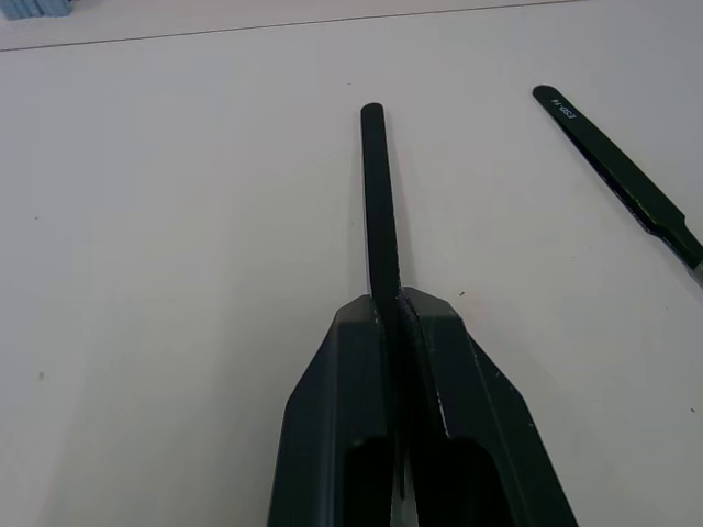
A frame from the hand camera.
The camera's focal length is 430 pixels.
* **3D dist pixel (x=488, y=362) to pixel (x=423, y=304):** 1.9 cm
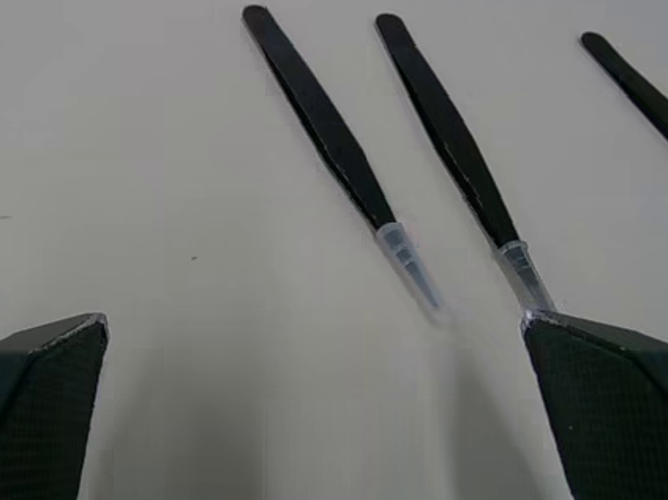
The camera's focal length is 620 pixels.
* **3D dist pixel (x=637, y=150) to pixel (x=425, y=84):** 6.0 cm
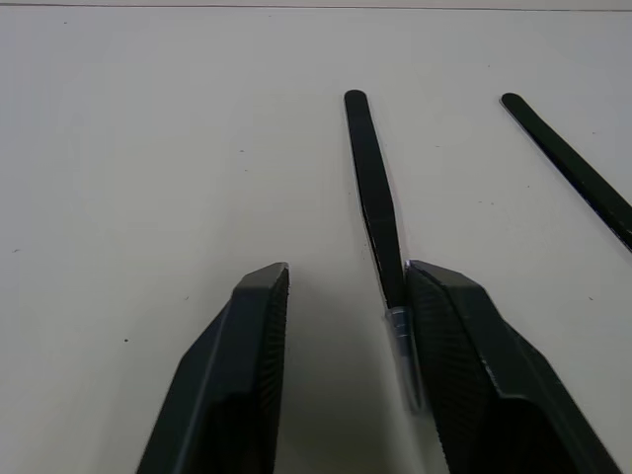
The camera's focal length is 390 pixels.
* **3D dist pixel (x=412, y=454) to pixel (x=402, y=262):** 4.4 cm
